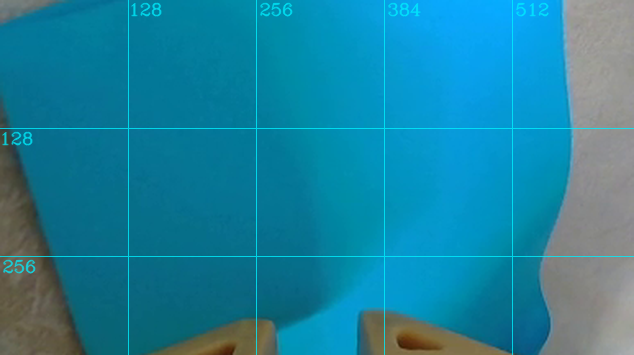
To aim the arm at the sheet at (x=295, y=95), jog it 0.2 centimeters left and 3.7 centimeters up.
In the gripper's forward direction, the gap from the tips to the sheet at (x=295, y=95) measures 0.6 centimeters.
